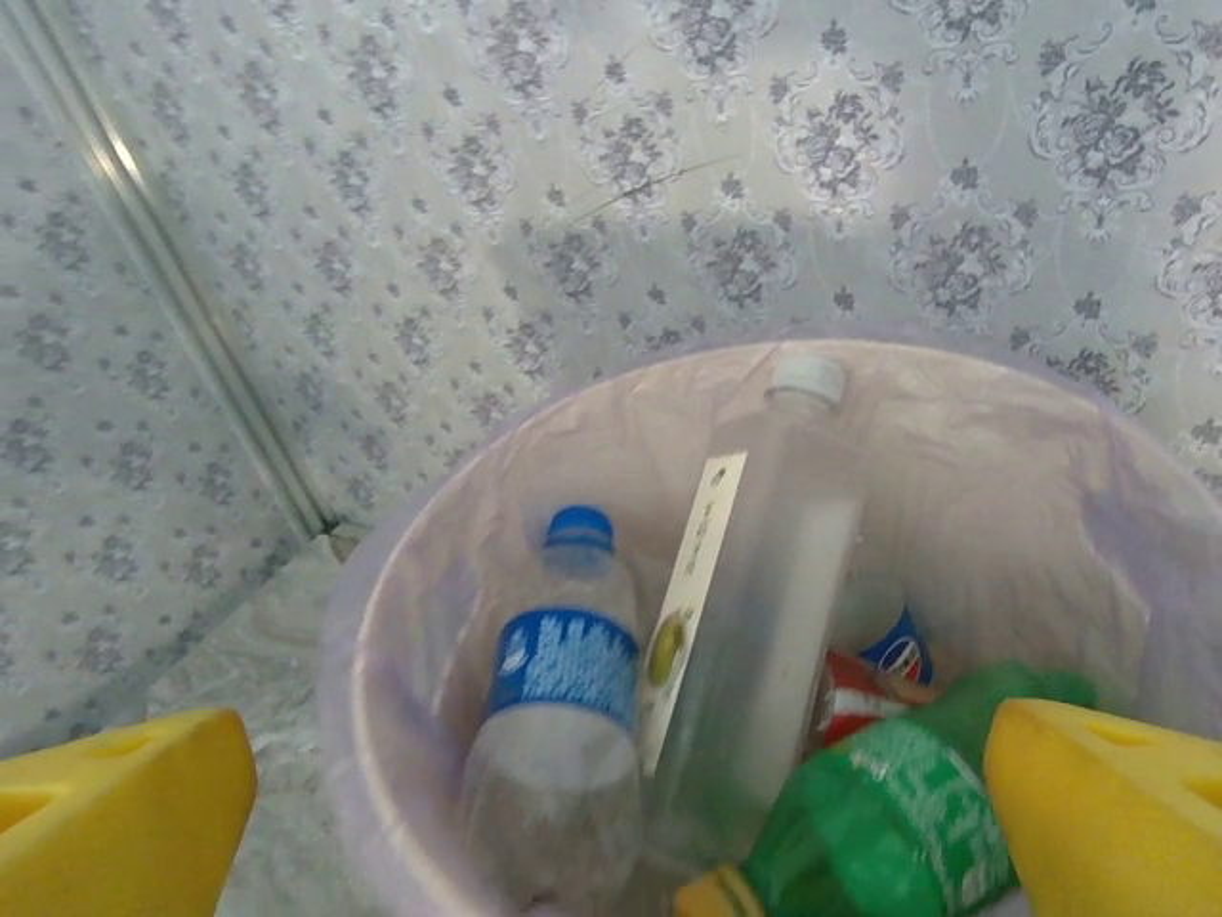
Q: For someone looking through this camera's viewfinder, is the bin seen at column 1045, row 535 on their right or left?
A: Right
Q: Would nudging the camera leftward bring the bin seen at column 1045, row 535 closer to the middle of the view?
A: No
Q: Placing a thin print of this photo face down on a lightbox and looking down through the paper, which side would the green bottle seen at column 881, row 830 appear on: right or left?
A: Left
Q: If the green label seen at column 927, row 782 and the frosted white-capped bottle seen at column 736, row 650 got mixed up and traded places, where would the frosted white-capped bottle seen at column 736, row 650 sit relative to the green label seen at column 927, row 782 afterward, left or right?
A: Right
